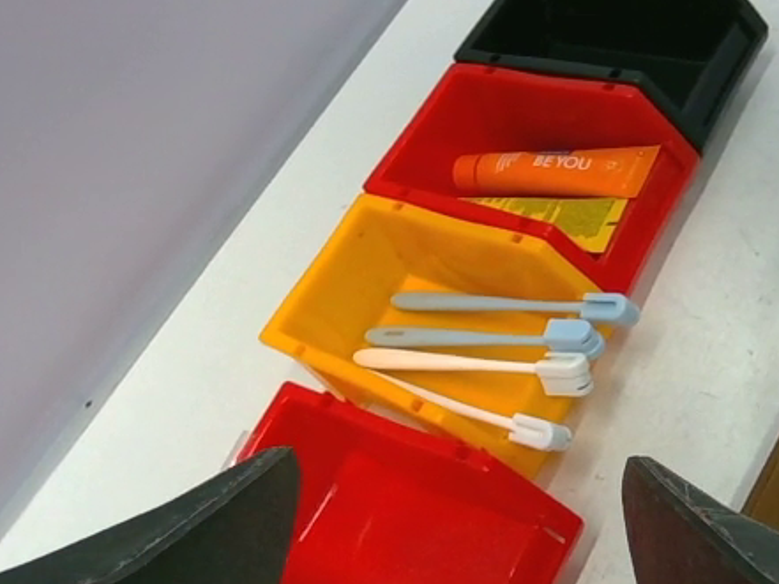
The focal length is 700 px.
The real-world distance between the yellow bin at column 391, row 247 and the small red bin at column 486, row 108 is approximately 12.2 cm.
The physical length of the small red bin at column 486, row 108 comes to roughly 18.3 cm.
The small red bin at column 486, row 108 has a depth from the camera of 49.2 cm.
